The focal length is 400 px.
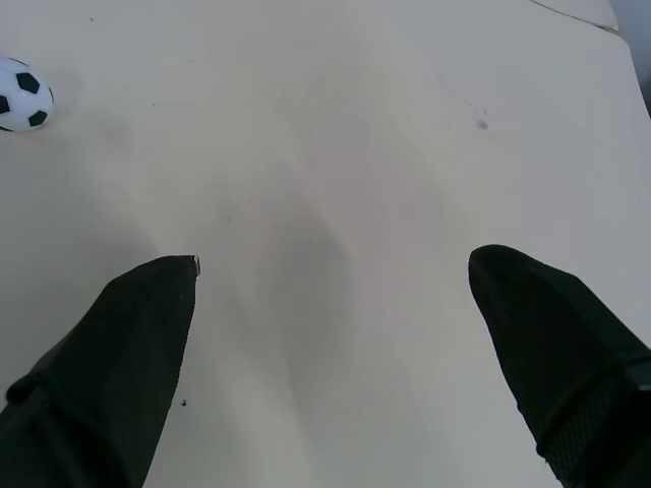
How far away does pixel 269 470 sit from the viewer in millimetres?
108

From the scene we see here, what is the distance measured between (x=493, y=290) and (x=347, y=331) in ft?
0.199

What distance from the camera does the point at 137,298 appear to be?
0.228ft

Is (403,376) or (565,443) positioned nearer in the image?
(565,443)

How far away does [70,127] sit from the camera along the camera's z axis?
0.131 meters

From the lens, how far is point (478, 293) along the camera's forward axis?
0.309 feet

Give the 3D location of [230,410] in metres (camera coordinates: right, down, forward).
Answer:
(-0.025, 0.047, 0.113)

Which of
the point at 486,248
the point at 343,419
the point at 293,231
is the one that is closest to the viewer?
the point at 486,248

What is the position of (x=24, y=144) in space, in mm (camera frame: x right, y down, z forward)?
(-91, -30, 123)

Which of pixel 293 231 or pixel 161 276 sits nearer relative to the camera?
pixel 161 276

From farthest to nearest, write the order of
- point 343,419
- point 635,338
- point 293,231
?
1. point 293,231
2. point 343,419
3. point 635,338

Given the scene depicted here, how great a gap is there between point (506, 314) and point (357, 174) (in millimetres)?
101

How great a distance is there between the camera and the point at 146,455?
0.223 ft

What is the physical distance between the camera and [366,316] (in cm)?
14.1

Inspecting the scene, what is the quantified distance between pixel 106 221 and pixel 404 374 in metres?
0.105

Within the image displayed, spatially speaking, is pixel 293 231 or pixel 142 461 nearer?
pixel 142 461

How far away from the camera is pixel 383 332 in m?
0.139

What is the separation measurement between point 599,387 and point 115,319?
0.076 meters

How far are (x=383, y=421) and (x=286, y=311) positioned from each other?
0.046 meters

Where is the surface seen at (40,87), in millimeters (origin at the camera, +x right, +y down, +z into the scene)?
(-84, -47, 120)

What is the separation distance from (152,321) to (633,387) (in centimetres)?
7.6

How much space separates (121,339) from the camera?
0.062m

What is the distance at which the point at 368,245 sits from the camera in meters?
0.155
